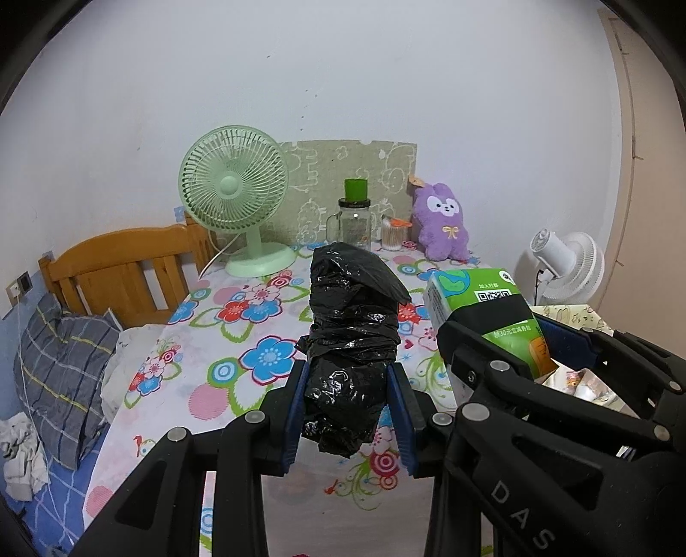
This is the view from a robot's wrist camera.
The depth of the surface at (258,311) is 17.3 in.
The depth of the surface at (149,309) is 28.7 in.
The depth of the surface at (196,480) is 2.2 in.
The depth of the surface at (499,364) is 3.0 in.
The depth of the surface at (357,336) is 4.9 in.
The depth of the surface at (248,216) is 18.0 in.
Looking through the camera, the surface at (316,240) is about 28.2 in away.
